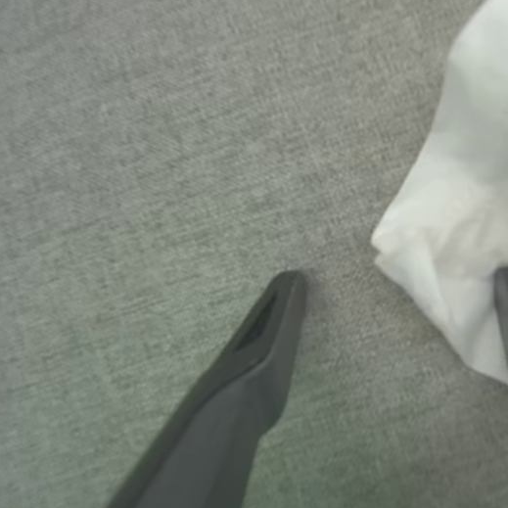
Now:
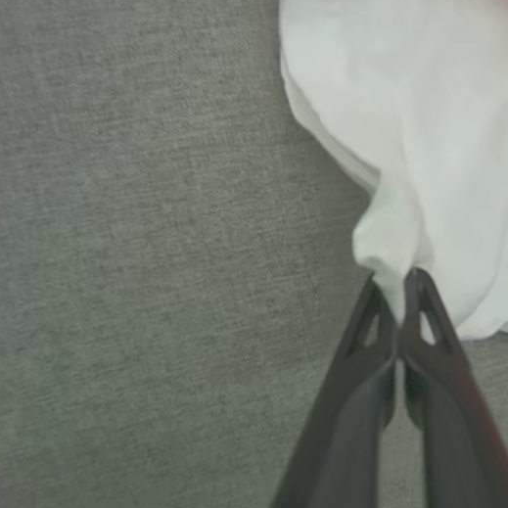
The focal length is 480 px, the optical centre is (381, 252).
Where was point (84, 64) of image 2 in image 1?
[148, 355]
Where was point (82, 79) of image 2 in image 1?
[149, 375]
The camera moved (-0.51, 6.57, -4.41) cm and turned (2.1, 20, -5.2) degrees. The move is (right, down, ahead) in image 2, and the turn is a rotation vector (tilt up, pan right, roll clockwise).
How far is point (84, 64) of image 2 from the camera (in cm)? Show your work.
In image 1: (148, 355)
Lens distortion: too large to triangulate
Depth ≈ 11.8 cm
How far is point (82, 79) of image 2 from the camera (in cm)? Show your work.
In image 1: (149, 375)
Lens distortion: too large to triangulate
Depth ≈ 11.8 cm
